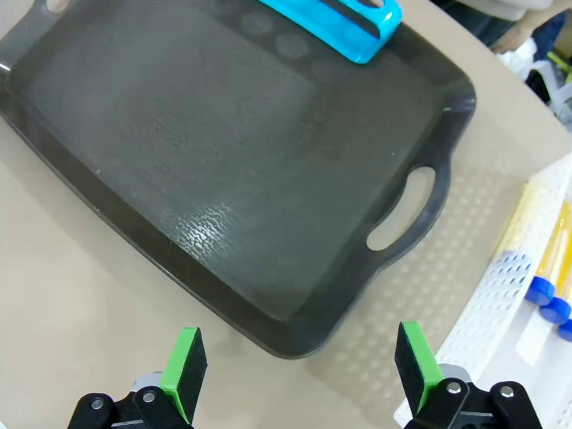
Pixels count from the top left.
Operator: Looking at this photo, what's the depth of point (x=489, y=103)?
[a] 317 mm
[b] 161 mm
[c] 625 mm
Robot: [a] 317 mm
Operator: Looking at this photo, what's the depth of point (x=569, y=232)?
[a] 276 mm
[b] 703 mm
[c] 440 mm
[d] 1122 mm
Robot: [a] 276 mm
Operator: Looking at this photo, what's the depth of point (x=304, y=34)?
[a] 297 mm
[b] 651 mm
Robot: [a] 297 mm
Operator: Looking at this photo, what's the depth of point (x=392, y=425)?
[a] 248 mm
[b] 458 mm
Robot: [a] 248 mm
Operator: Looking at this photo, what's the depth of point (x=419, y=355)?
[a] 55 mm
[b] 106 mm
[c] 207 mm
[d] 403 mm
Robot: [b] 106 mm
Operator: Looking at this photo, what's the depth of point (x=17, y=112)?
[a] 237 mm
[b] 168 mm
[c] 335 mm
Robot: [a] 237 mm
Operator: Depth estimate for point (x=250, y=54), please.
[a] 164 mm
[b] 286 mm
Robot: [b] 286 mm
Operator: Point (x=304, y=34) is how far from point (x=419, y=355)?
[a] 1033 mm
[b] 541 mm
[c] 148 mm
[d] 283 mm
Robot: [d] 283 mm
